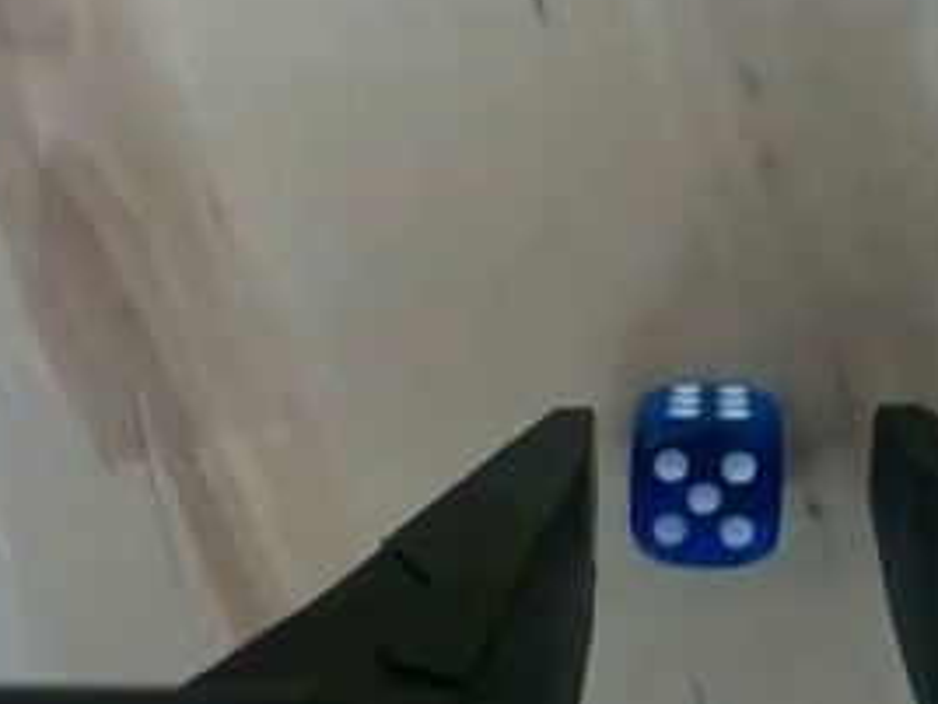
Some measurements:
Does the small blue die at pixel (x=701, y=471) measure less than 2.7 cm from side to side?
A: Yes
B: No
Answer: A
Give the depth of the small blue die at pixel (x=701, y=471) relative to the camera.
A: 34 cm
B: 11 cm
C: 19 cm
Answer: B
